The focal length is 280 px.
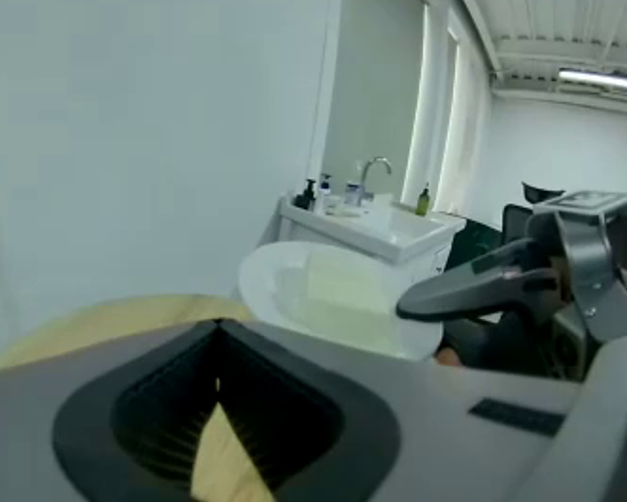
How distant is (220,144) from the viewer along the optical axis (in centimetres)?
82.7

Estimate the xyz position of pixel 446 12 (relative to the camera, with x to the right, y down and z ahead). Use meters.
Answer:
(1.362, -1.985, 2.044)

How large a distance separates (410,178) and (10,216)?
107.29 inches

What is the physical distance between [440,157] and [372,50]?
1.876 m

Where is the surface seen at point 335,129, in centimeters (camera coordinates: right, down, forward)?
(13.6, -61.9, 142.7)

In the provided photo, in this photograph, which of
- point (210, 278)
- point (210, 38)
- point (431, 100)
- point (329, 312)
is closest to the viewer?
point (329, 312)

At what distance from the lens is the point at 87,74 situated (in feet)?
1.463

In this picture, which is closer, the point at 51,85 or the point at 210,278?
the point at 51,85

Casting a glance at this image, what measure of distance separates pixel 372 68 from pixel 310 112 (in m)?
0.795

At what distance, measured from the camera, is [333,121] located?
1.391 meters

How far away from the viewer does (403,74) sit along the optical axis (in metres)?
1.922

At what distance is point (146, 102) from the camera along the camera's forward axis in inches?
23.31

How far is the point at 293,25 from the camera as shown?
0.870m

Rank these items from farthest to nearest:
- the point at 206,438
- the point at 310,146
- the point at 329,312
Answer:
the point at 310,146 → the point at 206,438 → the point at 329,312

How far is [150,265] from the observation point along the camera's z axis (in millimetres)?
798

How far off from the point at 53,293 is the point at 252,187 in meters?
0.740

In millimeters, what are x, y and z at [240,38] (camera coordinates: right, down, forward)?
(-194, -672, 729)

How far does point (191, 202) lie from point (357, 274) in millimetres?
727

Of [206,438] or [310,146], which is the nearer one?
[206,438]

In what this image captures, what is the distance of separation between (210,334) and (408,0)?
8.721ft

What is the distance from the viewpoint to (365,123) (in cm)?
165.7

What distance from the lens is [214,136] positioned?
79.9 cm

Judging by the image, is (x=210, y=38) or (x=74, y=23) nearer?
(x=74, y=23)
